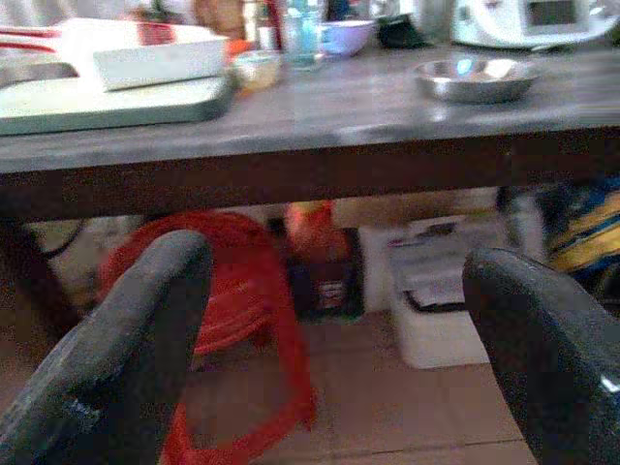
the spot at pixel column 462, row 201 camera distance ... 105cm.
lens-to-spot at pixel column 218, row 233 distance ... 75cm.
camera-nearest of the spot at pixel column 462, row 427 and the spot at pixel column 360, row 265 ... The spot at pixel column 462, row 427.
